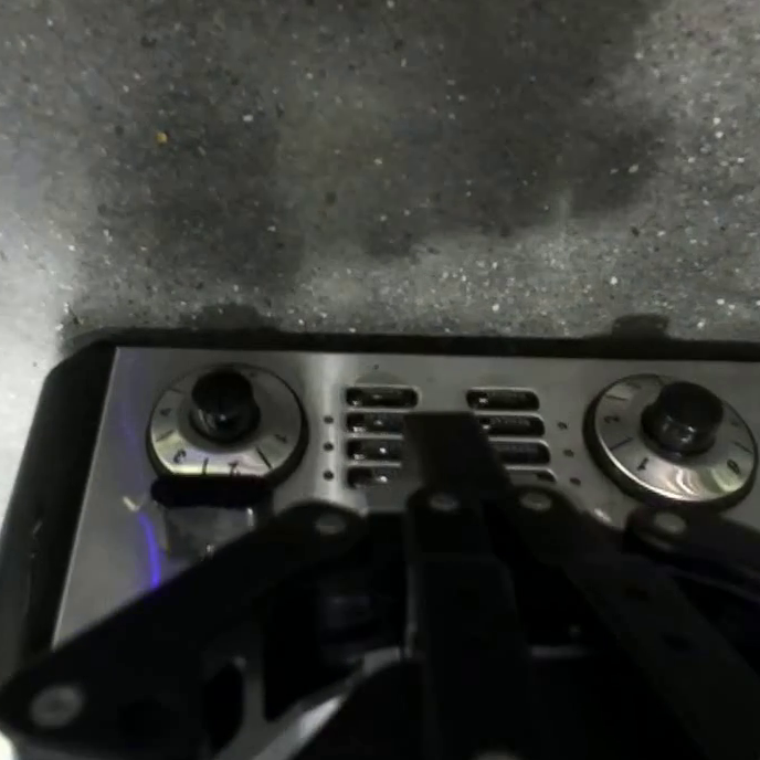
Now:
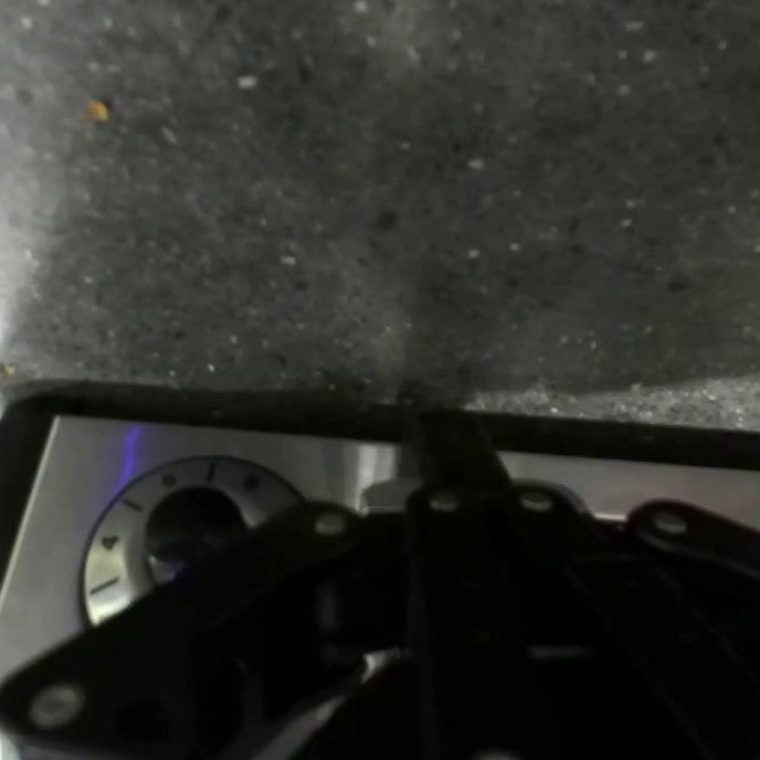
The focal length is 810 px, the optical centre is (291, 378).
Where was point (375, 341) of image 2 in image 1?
[327, 284]
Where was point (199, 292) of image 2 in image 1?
[214, 253]
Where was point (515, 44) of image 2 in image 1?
[392, 93]
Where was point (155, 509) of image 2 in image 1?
[194, 387]
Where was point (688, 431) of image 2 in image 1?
[535, 341]
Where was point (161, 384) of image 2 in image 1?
[185, 326]
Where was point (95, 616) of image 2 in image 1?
[162, 451]
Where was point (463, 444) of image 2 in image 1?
on the gripper
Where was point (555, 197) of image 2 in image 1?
[425, 179]
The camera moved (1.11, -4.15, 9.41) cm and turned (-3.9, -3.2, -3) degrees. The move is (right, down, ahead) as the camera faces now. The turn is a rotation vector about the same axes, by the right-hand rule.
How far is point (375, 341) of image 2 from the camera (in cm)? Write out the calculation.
In image 1: (327, 284)
Lens distortion: small
Without the rotation = (327, 284) rotated by (3.9, 3.2, 3) degrees = (379, 230)
Disparity in y = 230 - 341 = -111 px
Pixels from centre = 230 - 378 = -148 px
Depth = (focal length · move down - pixels from centre · move ahead) / disparity = (810 · (-4.15) - (-148) · 9.41) / (-111) = (-3361.5 - (-1392.68)) / (-111) = -1968.82 / (-111) = 17.7 cm
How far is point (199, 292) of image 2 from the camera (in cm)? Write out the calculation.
In image 1: (214, 253)
Lens distortion: small
Without the rotation = (214, 253) rotated by (3.9, 3.2, 3) degrees = (267, 194)
Disparity in y = 194 - 292 = -98 px
Pixels from centre = 194 - 378 = -184 px
Depth = (focal length · move down - pixels from centre · move ahead) / disparity = (810 · (-4.15) - (-184) · 9.41) / (-98) = (-3361.5 - (-1731.44)) / (-98) = -1630.06 / (-98) = 16.6 cm
